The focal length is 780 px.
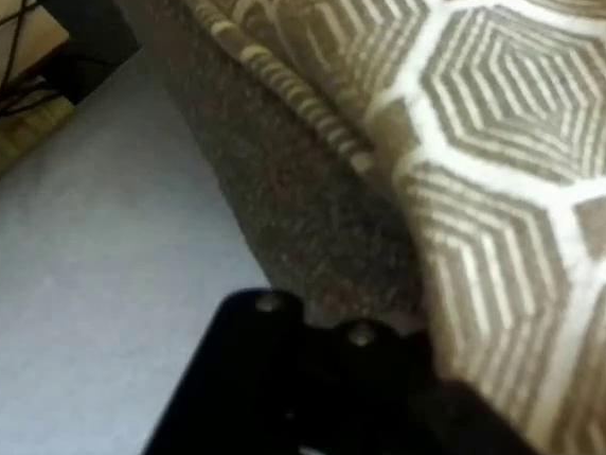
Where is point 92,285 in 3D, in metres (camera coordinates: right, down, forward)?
(-0.138, 0.039, 0.541)

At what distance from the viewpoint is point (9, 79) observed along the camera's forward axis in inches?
35.17

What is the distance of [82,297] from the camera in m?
0.54

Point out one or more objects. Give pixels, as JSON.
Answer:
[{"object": "pillow", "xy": [560, 103]}]

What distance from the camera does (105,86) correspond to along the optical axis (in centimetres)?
59.3

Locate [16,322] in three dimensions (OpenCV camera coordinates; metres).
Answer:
(-0.186, 0.063, 0.538)

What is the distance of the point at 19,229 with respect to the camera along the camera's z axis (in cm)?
55.5

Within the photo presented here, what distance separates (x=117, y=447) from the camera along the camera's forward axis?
51.6 centimetres

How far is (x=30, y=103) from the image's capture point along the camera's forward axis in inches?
36.13

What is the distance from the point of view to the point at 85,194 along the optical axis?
0.56 meters

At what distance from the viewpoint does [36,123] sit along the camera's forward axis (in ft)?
3.00

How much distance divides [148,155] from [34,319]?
0.13 metres
